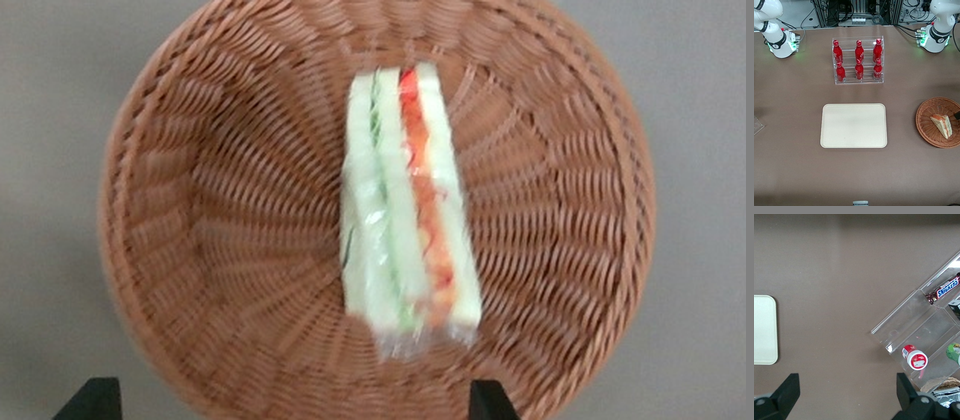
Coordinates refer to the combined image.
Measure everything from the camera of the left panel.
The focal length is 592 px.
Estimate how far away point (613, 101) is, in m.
0.287
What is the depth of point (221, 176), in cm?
35.2
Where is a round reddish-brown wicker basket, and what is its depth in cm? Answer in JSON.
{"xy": [233, 270], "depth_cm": 36.1}
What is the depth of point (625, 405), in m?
0.388
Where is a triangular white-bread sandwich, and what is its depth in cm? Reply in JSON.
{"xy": [406, 201], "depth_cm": 26.6}
